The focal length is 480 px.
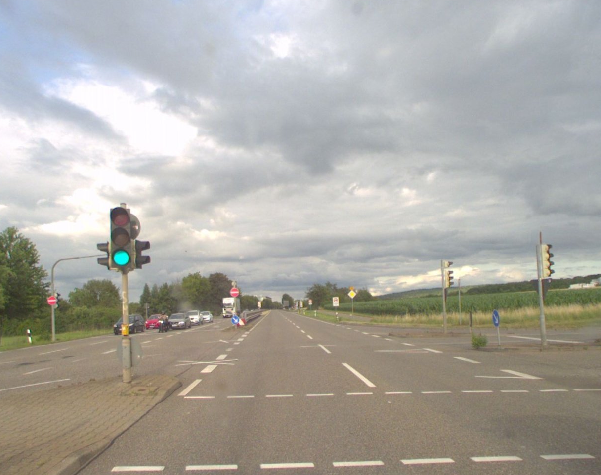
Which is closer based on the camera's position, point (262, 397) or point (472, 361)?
point (262, 397)

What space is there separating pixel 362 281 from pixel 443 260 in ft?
65.7

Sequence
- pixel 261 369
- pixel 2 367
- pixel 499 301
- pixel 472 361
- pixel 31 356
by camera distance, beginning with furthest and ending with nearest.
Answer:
pixel 499 301, pixel 31 356, pixel 2 367, pixel 472 361, pixel 261 369

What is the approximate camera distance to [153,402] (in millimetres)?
7509

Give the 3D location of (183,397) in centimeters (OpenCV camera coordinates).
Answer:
(-205, 274, 795)

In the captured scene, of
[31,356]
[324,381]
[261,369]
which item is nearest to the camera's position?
[324,381]

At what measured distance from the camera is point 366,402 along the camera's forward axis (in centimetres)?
745

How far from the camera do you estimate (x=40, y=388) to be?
365 inches

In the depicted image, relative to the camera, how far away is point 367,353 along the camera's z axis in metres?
16.1

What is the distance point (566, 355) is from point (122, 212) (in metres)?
13.0

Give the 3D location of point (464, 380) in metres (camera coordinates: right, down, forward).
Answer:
(3.30, 2.88, 9.70)

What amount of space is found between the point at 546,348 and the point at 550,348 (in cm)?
13

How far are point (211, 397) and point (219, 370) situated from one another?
371cm

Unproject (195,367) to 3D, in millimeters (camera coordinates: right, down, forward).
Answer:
(-2783, 3394, 12127)

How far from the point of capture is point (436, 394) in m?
8.02

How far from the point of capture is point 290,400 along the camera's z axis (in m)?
7.63

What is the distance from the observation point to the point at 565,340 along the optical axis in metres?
19.5

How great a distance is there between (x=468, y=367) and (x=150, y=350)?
12.2 metres

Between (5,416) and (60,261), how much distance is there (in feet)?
95.6

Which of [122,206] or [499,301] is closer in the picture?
[122,206]

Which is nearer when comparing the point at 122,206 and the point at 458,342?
the point at 122,206

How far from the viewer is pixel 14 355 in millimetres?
20668

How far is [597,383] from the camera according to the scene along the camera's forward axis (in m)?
9.42
